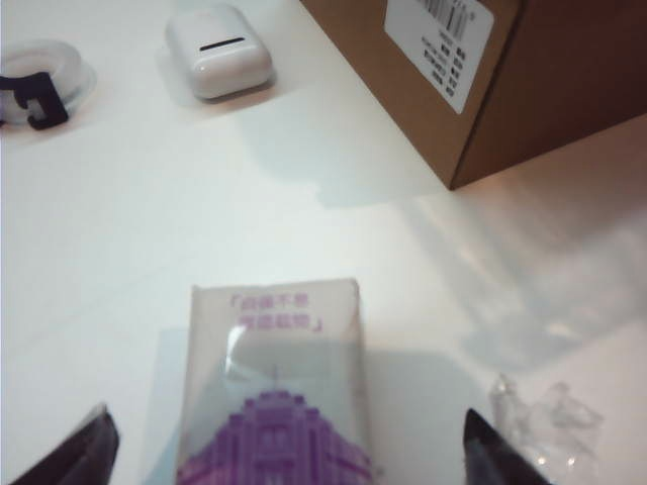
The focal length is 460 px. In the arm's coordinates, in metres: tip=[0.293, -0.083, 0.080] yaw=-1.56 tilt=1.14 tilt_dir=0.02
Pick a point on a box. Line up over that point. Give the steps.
Box: at (558, 73)
Going straight down, the gripper lands at: (295, 453)
Error right in the image ~ 0.091 m
Error up in the image ~ 0.129 m
Image right, in the arm's axes = (cos(yaw), sin(yaw)) = (cos(-1.56), sin(-1.56)) = (0.011, -1.000)
Image up, in the arm's axes = (-sin(yaw), cos(yaw)) = (1.000, 0.011)
Move = error right * image right + error up * image up = 0.091 * (0.011, -1.000) + 0.129 * (1.000, 0.011) = (0.130, -0.090) m
New position = tip + move = (0.293, -0.083) + (0.130, -0.090) = (0.423, -0.173) m
Length of the move = sqrt(0.130**2 + (-0.090)**2) = 0.158 m
Lined up to begin with (within 0.02 m)? 0.158 >= 0.02, so no
